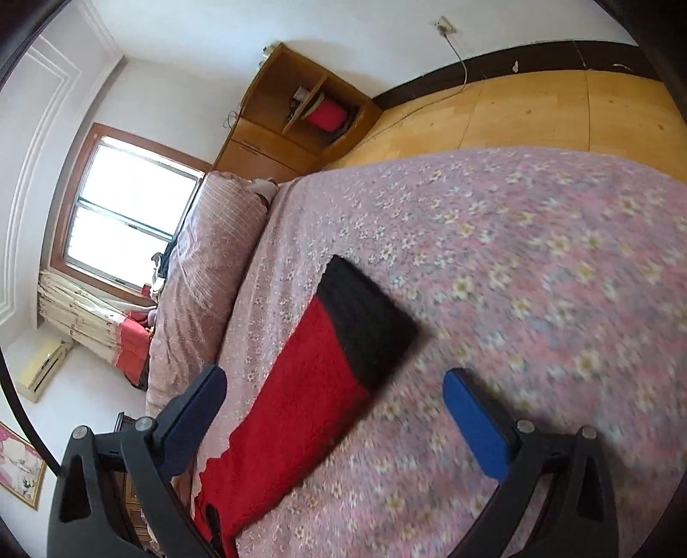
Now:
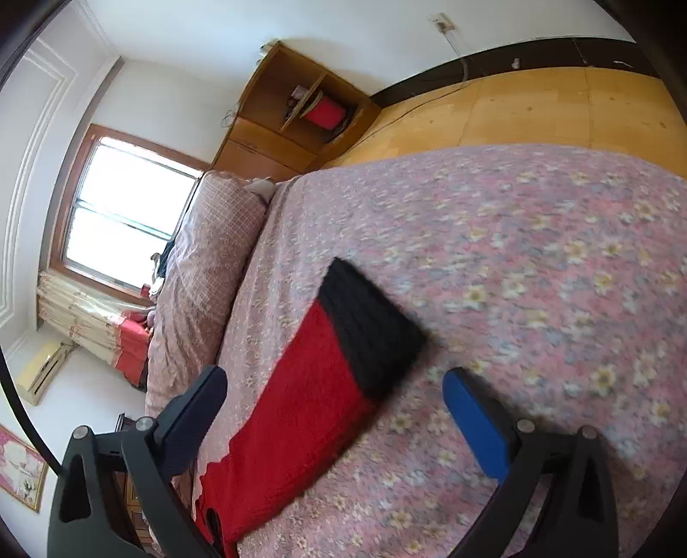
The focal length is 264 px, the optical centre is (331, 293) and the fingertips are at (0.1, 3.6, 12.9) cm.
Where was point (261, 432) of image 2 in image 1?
[260, 425]
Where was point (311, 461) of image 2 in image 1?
[309, 451]
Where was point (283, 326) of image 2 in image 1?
[284, 321]
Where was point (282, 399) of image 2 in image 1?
[281, 392]
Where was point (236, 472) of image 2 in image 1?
[235, 466]
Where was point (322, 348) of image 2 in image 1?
[320, 341]
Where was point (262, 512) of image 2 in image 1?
[260, 504]
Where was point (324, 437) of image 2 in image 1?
[321, 426]
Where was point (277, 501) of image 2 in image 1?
[276, 493]
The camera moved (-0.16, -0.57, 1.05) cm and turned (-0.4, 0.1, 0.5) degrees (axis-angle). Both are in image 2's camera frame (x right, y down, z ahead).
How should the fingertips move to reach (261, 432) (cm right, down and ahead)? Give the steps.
In image 1: (260, 425)
Lens distortion: too large to triangulate
Estimated depth ≈ 22.0 cm
Right of the camera ≈ -6.7 cm
Down from the camera ≈ 13.3 cm
Offset = (right, down, depth) − fingertips = (-6.7, 13.3, 22.0) − (0.1, 3.6, 12.9) = (-6.8, 9.7, 9.1) cm
Between the fingers? no
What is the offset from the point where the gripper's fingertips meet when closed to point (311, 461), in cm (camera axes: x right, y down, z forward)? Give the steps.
In image 1: (309, 451)
Lens distortion: too large to triangulate
Estimated depth ≈ 15.3 cm
Right of the camera ≈ -1.4 cm
Down from the camera ≈ 11.5 cm
Offset = (right, down, depth) − fingertips = (-1.4, 11.5, 15.3) − (0.1, 3.6, 12.9) = (-1.5, 7.9, 2.4) cm
Between the fingers? no
